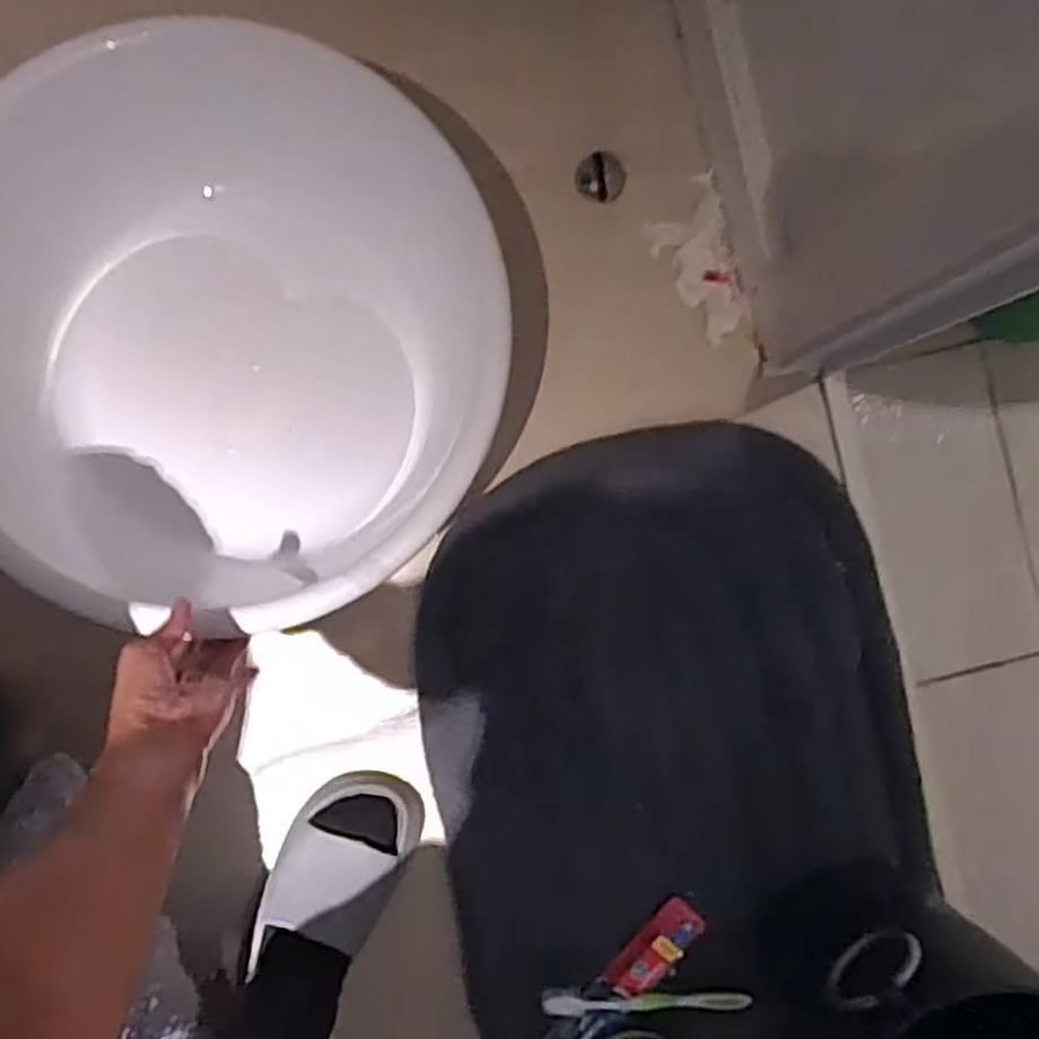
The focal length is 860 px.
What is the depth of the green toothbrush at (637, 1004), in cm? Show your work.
Edge pixels: (541, 1003), (751, 1003)
Physical size across the view ≈ 18.2 cm
Size in pixels = 751 - 541 = 210 px
Distance from the camera = focal length × physical size / size in pixels = 860 × 18.2 / 210 = 74.5 cm
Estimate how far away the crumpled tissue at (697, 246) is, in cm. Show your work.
Edge pixels: (693, 177), (738, 327)
Physical size across the view ≈ 14.0 cm
Size in pixels = √((738 - 693)² + (327 - 177)²) = 157 px
Distance from the camera = focal length × physical size / size in pixels = 860 × 14.0 / 157 = 76.7 cm
